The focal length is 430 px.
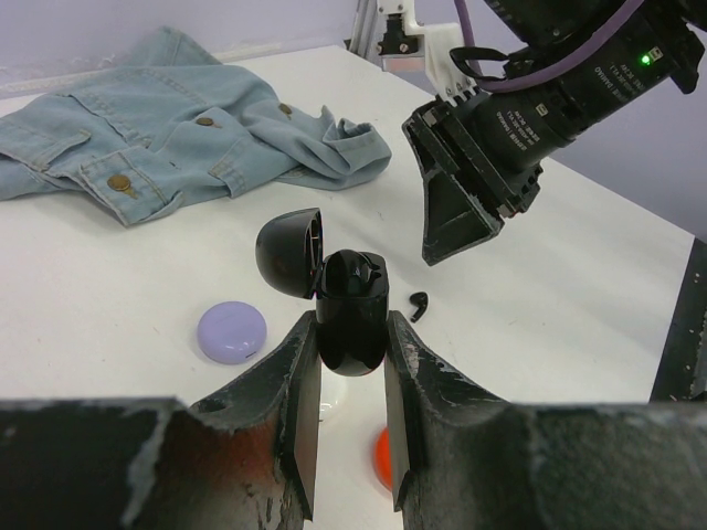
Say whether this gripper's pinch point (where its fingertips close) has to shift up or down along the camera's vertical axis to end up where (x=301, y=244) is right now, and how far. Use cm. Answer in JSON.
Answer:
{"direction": "up", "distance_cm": 2.4}

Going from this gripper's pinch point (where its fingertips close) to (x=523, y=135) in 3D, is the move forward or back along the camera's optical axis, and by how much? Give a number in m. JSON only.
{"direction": "forward", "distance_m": 0.118}

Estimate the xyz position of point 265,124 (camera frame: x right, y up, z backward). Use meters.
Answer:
(-0.105, 0.156, -0.479)

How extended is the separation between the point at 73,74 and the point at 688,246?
0.83 m

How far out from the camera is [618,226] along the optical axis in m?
0.58

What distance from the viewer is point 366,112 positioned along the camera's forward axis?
0.65 meters

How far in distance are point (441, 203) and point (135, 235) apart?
262mm

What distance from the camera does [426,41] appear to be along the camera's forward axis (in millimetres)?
277

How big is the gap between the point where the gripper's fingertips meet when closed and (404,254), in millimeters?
294

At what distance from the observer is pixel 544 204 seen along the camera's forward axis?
574 mm

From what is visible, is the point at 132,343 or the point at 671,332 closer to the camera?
the point at 132,343

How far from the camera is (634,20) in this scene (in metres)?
0.21

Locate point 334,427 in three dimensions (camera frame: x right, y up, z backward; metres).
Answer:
(-0.018, -0.111, -0.292)

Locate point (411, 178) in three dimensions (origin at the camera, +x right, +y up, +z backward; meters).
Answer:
(0.065, 0.108, -0.545)

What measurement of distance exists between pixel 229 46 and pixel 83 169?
15.81 inches

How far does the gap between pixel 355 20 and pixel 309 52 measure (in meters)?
0.15

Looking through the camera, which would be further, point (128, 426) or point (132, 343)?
point (132, 343)

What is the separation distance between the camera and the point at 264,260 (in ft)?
0.38

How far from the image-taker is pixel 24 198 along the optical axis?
1.231 feet

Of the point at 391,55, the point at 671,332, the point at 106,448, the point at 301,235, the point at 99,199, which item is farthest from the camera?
the point at 671,332

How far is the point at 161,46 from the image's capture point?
1.785ft

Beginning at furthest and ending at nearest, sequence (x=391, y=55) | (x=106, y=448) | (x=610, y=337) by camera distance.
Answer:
(x=610, y=337) > (x=391, y=55) > (x=106, y=448)

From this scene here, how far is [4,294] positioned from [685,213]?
84.9 cm

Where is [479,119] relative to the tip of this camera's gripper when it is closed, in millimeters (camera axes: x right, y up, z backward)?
(80, 113, -129)

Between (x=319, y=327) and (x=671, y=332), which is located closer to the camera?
(x=319, y=327)

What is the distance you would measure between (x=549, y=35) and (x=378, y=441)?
0.850 feet

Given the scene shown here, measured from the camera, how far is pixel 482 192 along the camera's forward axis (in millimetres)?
297
